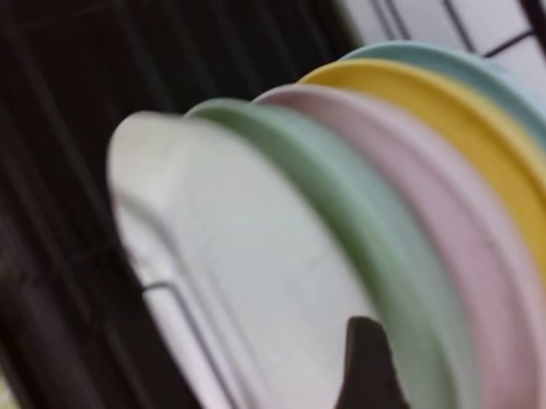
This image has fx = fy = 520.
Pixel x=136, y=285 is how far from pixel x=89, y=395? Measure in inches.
They're about 2.5 inches apart.

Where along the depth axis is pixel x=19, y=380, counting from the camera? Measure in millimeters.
About 270 millimeters from the camera.

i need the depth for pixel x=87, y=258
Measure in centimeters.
Pixel x=87, y=258 sits about 29.1 centimeters away.

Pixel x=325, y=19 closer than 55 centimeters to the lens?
Yes.

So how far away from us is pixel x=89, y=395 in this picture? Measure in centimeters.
The camera is 28.0 centimeters from pixel x=89, y=395.

